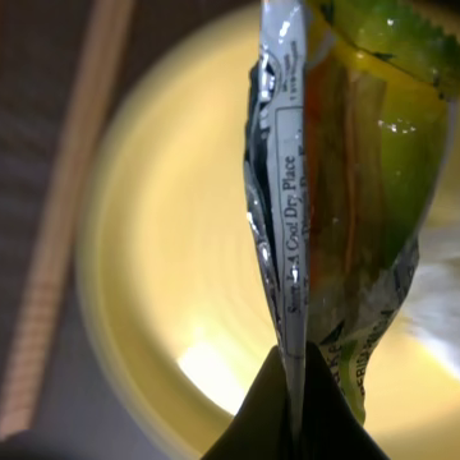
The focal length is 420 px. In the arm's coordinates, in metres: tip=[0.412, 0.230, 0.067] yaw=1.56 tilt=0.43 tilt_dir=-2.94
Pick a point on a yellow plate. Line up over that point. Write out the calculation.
Yellow plate: pixel (178, 314)
Going straight down, the gripper lands at: (304, 311)
Error right in the picture ≈ -0.054 m
Error up in the picture ≈ -0.004 m
Picture right, in the arm's axes = (cos(yaw), sin(yaw)) = (cos(1.56), sin(1.56)) = (0.011, 1.000)
Picture up, in the arm's axes = (-sin(yaw), cos(yaw)) = (-1.000, 0.011)
Move = error right × picture right + error up × picture up = -0.054 × (0.011, 1.000) + (-0.004) × (-1.000, 0.011) = (0.003, -0.054) m
Goal = tip + move = (0.412, 0.230) + (0.003, -0.054) = (0.415, 0.176) m
Distance to move = √(0.003² + (-0.054)²) = 0.054 m
Lined up to begin with (within 0.02 m)? 0.054 ≥ 0.02, so no
